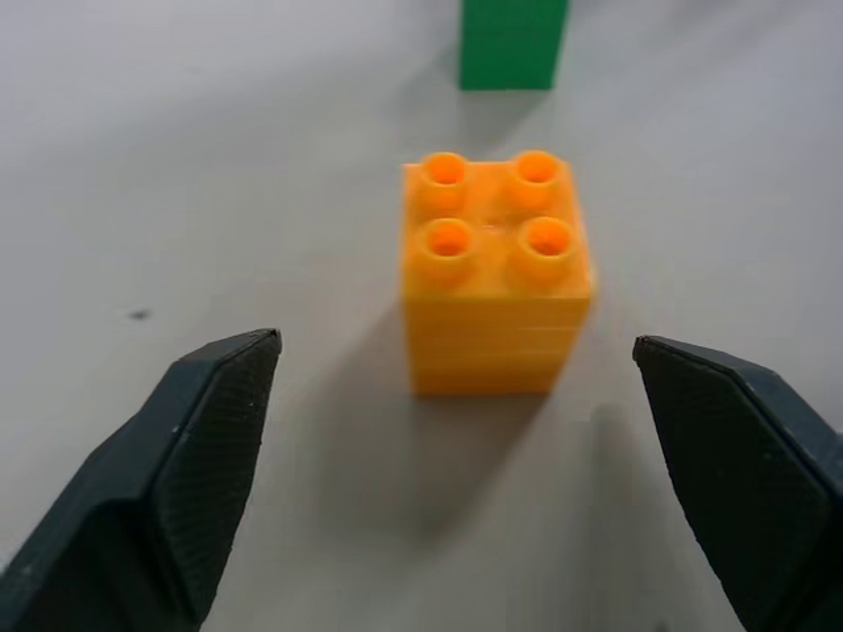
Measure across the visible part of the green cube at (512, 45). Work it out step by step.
True size: about 3.2 cm
Edges: (459, 45), (560, 45)
Size in pixels = 560 - 459 = 101 px
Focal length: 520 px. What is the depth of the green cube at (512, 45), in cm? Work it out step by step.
Depth = focal length * true size / size in pixels = 520 * 3.2 / 101 = 16.5 cm
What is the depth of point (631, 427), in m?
0.104
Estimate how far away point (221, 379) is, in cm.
7.3
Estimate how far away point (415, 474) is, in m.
0.104
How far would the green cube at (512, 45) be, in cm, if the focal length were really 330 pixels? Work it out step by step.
Depth = focal length * true size / size in pixels = 330 * 3.2 / 101 = 10.5 cm
